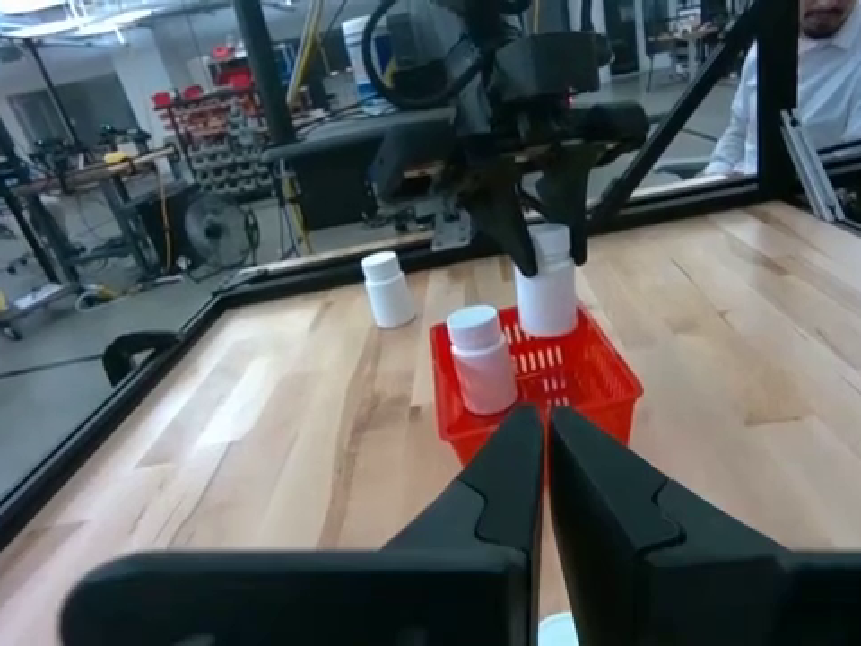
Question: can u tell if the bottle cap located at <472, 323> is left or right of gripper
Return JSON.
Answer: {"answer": "left"}

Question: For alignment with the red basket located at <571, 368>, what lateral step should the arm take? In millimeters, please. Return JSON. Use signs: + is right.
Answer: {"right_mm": 46}

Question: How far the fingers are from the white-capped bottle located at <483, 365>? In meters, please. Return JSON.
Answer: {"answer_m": 0.26}

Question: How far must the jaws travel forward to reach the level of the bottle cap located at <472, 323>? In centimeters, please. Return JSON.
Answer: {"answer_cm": 25}

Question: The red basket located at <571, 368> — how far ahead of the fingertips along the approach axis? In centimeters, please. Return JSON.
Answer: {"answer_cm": 28}

